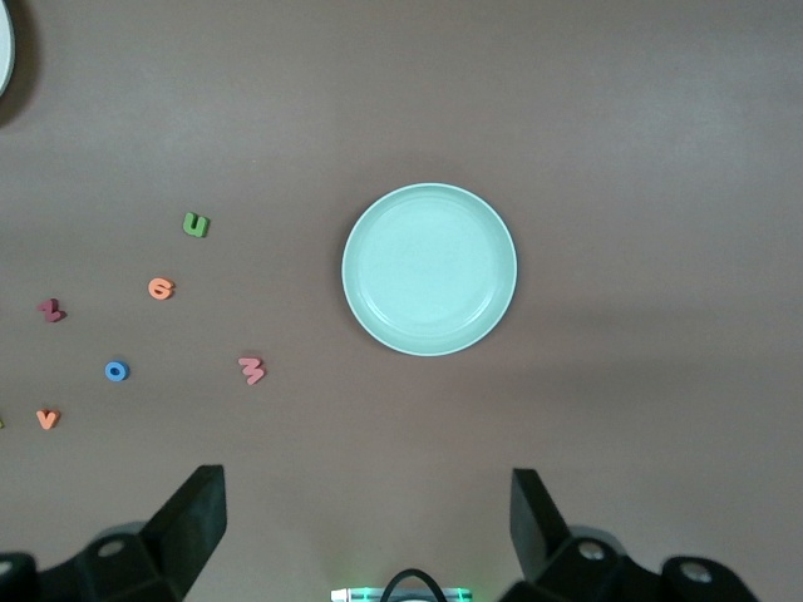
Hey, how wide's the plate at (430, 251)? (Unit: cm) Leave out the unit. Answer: 19.7
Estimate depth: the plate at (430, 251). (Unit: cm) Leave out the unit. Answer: 56.7
